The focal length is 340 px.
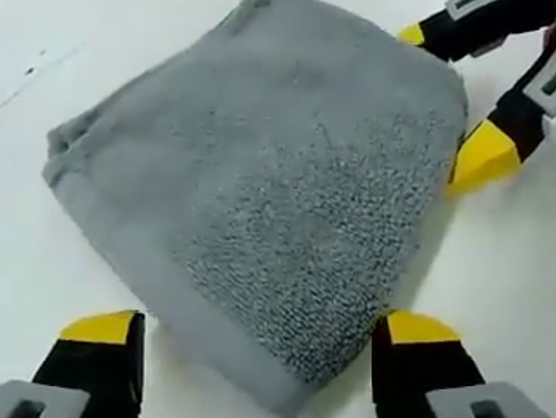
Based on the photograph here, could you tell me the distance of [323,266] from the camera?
115 mm

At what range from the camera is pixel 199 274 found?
11.4 cm

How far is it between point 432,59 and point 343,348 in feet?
0.533

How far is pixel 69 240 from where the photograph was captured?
15.6 centimetres

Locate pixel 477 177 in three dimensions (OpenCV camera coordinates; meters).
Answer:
(0.095, -0.012, 0.141)

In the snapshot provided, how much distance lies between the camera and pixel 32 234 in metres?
0.157

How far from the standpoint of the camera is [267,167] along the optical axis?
0.447 ft

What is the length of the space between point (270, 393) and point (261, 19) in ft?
0.650

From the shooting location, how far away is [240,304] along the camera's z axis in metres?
0.109

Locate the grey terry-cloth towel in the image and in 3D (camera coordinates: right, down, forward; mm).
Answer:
(267, 166), at (-4, -17, 137)

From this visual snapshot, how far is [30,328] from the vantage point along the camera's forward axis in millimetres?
128

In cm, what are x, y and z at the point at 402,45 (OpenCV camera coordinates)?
(7.5, -9.4, 17.2)

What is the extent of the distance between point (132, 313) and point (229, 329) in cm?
3.2

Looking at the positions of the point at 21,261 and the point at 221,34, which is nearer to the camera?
the point at 21,261

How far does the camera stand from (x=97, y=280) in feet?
0.474

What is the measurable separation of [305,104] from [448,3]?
131 mm

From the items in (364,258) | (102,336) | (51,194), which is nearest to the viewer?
(102,336)

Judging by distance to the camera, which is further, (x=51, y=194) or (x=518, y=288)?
(x=51, y=194)
